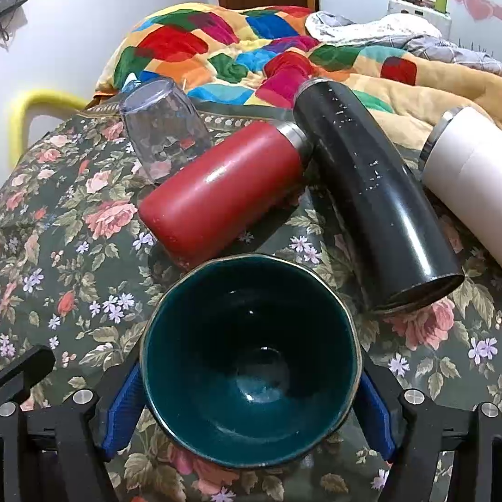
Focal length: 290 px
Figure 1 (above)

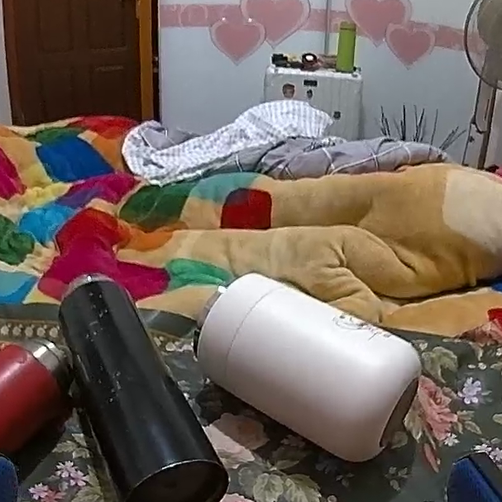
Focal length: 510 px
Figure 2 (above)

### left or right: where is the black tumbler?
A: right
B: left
B

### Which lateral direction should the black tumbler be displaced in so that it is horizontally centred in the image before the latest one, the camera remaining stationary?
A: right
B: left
B

